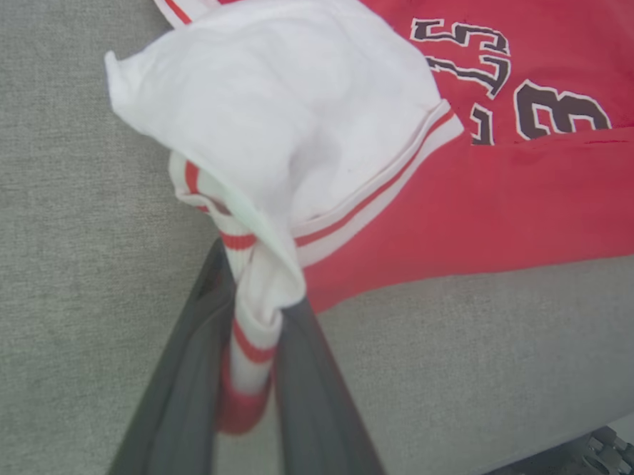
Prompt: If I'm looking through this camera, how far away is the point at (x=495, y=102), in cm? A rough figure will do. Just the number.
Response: 21

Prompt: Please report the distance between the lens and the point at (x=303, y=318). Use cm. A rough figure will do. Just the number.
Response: 7

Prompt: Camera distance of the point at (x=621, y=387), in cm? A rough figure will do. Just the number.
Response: 25

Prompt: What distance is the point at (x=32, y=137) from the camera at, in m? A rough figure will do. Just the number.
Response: 0.14

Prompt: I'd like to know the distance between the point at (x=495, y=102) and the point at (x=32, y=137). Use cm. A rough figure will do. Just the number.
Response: 24

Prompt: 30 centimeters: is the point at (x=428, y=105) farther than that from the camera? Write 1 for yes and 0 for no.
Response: 0

